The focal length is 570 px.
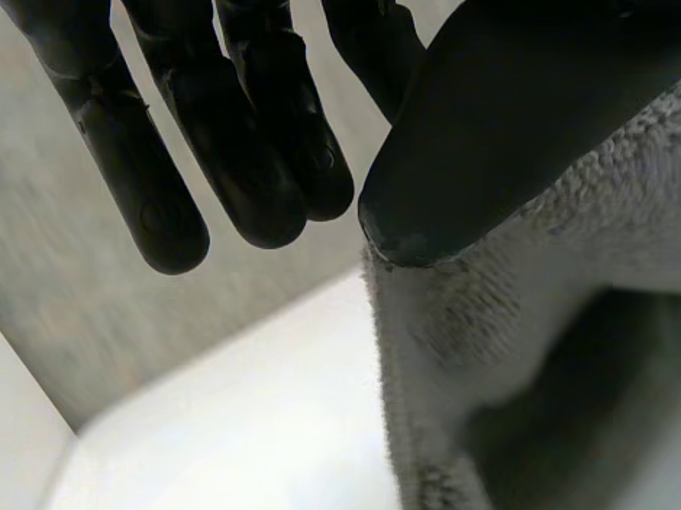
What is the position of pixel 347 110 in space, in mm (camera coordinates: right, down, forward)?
(8, -183, 723)

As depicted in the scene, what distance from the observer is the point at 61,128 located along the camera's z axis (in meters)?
0.65

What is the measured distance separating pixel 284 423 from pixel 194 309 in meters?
0.26

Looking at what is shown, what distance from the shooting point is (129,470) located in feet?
1.80

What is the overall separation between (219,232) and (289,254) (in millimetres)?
93

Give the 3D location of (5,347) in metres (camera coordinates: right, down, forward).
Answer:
(-0.391, 0.107, 0.655)

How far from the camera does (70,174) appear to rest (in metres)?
0.66

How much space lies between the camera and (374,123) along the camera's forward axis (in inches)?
28.92

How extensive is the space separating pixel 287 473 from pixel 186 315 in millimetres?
330

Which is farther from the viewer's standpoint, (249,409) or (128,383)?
(128,383)

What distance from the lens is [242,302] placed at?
28.90 inches

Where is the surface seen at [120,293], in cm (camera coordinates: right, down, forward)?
(-27.1, 4.7, 69.8)

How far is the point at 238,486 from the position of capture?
45.0cm

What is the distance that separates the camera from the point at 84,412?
708mm

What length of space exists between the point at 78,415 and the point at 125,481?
218 millimetres

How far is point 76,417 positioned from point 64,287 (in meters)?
0.17

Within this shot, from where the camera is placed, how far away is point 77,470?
59.7 centimetres

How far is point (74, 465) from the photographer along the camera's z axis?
61.2 cm

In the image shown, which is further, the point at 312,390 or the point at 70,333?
the point at 70,333

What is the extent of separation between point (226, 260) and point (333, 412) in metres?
0.29

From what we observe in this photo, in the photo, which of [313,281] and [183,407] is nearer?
[183,407]
